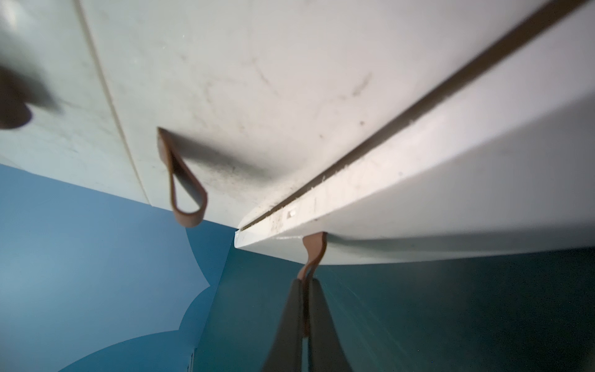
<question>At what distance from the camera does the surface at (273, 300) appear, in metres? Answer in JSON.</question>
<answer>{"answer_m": 0.262}</answer>
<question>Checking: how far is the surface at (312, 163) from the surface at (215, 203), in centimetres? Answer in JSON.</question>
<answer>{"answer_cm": 9.3}</answer>
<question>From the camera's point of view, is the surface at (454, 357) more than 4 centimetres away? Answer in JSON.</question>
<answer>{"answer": true}</answer>
